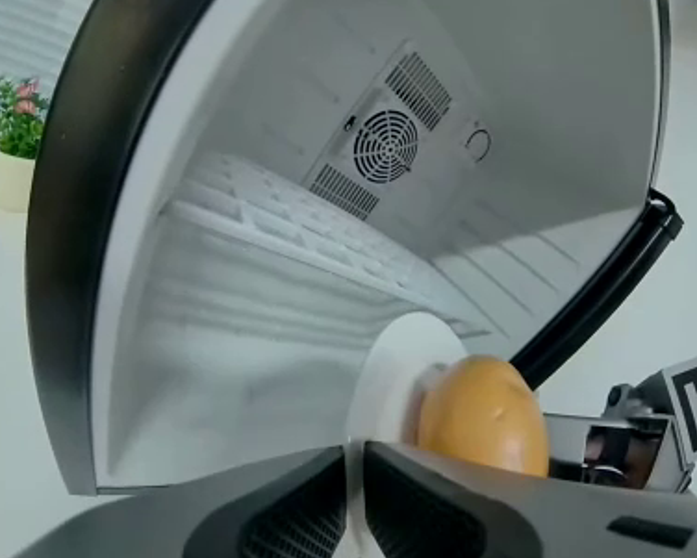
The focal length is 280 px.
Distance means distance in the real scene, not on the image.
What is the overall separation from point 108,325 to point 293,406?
226 millimetres

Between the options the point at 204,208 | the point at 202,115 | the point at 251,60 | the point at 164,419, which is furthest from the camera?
the point at 251,60

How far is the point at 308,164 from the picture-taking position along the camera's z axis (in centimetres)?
28.1

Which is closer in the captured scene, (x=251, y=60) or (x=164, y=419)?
(x=164, y=419)

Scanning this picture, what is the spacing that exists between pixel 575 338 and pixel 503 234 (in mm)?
162

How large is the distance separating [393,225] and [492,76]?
219mm

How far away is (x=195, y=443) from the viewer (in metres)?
0.175

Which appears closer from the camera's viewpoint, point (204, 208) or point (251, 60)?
point (204, 208)

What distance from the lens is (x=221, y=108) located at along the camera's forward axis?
214 mm

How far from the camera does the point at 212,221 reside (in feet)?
0.342

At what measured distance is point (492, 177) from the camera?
37.3 cm

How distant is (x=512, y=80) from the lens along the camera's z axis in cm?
23.8

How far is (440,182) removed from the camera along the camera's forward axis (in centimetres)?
36.1

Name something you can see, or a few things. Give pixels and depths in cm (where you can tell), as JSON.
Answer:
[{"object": "thin plate", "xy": [397, 369]}, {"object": "small potted plant", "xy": [15, 132]}, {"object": "food", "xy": [479, 416], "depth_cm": 10.4}]

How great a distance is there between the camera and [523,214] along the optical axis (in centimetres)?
32.9

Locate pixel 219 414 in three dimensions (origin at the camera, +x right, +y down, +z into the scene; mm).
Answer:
(-109, 111, 206)

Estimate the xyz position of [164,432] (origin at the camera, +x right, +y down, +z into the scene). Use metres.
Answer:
(-0.136, 0.109, 0.165)

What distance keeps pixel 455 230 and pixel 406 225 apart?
7.8 cm
